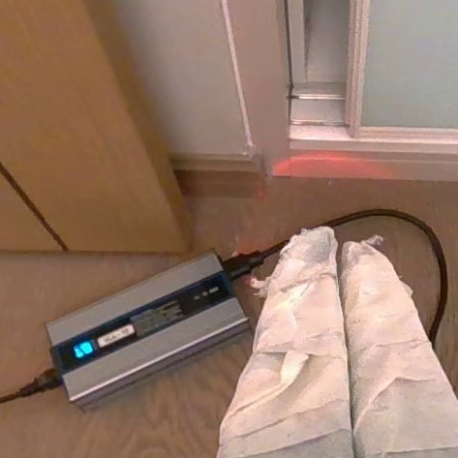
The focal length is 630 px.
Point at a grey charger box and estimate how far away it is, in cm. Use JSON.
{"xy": [156, 323], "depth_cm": 74.7}
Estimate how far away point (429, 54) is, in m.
0.679
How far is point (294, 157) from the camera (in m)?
0.849
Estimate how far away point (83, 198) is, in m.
0.706
